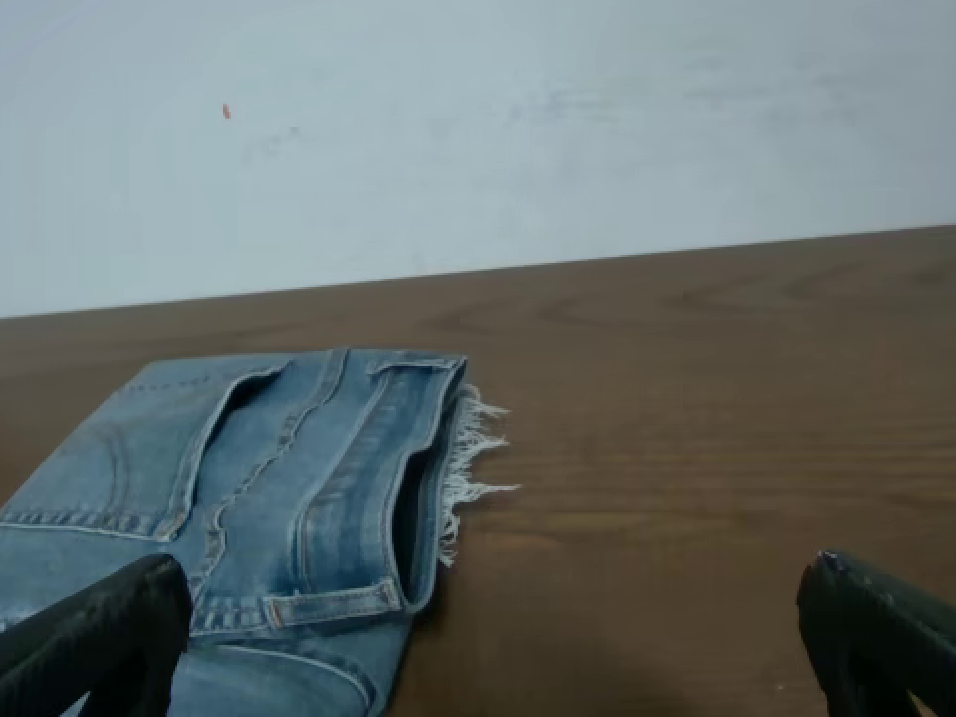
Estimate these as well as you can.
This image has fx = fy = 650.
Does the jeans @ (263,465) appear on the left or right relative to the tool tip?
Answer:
left
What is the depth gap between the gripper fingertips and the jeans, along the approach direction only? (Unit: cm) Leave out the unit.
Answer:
17.2
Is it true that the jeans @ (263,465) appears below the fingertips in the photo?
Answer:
no
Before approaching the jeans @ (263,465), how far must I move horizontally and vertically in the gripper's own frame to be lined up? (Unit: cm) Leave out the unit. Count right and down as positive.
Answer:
[-10.5, 10.1]
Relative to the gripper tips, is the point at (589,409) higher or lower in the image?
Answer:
higher
